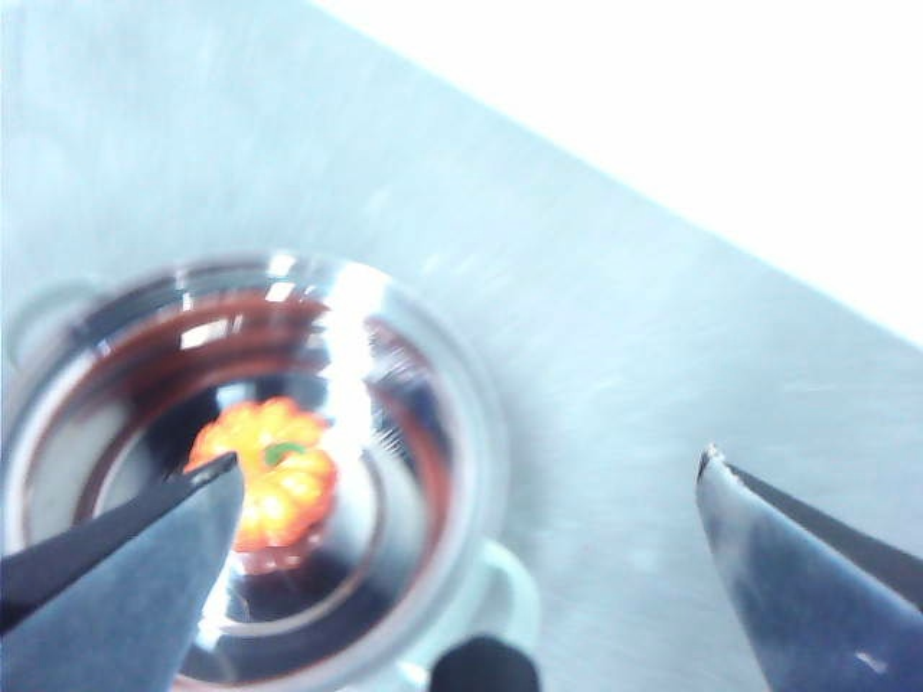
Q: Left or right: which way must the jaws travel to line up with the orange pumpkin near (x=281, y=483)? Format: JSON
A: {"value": "left"}
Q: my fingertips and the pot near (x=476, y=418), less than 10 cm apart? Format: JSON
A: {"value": false}
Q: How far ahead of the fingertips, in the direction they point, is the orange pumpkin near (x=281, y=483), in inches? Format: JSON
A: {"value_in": 6.7}
